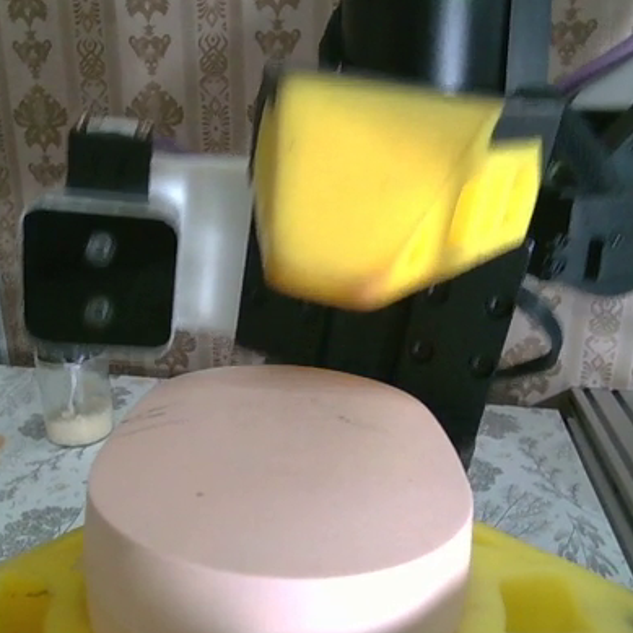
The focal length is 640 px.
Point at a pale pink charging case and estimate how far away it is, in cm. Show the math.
Position in the image: (277, 526)
Edge pixels: (85, 537), (469, 537)
Size in pixels = 469 - 85 = 384 px
Physical size ≈ 3.4 cm
Depth = focal length · physical size / size in pixels = 640 · 3.4 / 384 = 5.7 cm
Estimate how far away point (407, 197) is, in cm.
8.6
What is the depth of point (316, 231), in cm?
8.5
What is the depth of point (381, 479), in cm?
6.1
